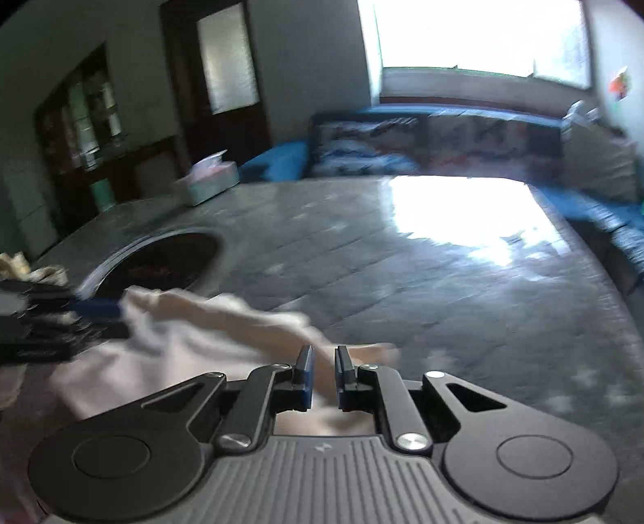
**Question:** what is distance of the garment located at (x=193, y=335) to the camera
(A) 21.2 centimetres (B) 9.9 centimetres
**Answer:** A

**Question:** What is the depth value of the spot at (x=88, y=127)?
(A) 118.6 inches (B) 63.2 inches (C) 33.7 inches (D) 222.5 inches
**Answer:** A

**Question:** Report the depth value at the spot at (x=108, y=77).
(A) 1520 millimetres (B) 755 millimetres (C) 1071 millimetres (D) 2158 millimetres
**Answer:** D

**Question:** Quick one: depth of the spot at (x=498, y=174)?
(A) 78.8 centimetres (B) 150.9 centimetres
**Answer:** B

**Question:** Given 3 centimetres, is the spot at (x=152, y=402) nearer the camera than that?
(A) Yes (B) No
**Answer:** B

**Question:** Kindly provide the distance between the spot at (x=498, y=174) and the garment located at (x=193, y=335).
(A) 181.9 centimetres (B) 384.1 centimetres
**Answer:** A

